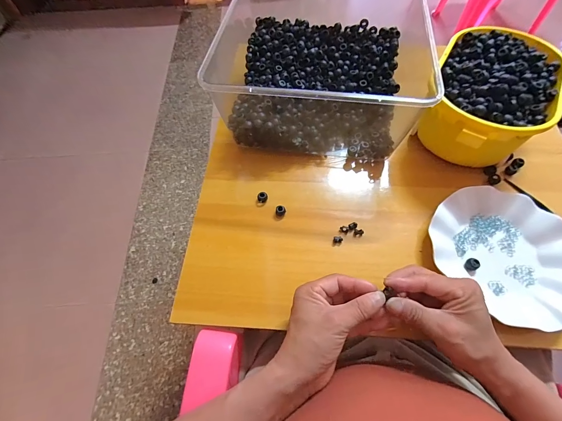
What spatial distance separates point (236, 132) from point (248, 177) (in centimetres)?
7.2

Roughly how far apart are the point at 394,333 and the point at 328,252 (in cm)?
12.6

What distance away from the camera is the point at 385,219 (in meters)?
0.411

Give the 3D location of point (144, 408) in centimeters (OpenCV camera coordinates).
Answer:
(-35.0, 50.7, 71.8)

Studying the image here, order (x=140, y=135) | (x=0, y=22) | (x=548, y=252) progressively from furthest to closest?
(x=0, y=22) → (x=140, y=135) → (x=548, y=252)

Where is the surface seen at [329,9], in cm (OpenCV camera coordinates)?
(29.9, -125.5, 174.2)

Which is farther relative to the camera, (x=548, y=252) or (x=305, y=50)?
(x=305, y=50)

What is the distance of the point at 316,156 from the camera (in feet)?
1.547

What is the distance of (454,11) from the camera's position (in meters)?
1.507

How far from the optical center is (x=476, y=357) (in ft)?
0.861

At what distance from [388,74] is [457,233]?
290 mm

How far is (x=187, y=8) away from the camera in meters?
1.755

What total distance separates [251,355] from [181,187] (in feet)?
2.694

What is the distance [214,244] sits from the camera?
0.396 metres

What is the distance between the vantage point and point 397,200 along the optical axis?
0.423 m

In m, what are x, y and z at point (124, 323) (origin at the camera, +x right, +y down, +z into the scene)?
(-0.464, 0.334, 0.829)

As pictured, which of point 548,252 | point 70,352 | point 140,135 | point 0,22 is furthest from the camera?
point 0,22

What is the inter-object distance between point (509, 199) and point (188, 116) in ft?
3.967

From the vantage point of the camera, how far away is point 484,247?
382mm

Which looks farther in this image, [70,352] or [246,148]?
[70,352]

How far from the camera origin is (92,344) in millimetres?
1098

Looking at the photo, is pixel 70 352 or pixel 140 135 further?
pixel 140 135

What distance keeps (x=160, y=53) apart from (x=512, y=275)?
183.9 cm
